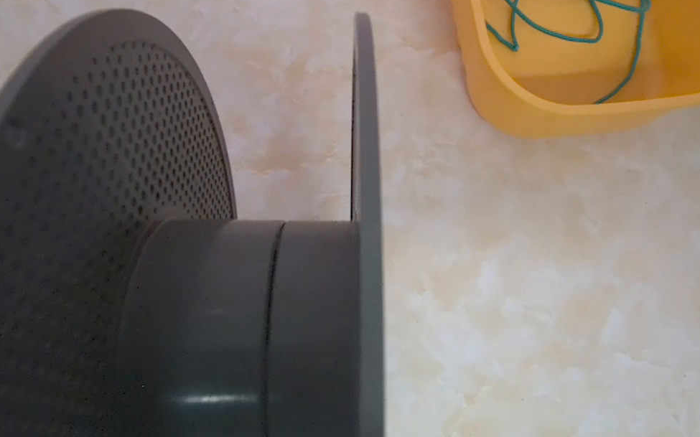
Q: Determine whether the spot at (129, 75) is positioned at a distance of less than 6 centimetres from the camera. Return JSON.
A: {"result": false}
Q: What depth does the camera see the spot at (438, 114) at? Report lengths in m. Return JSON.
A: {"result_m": 0.326}
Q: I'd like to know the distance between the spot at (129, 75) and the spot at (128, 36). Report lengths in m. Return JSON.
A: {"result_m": 0.009}
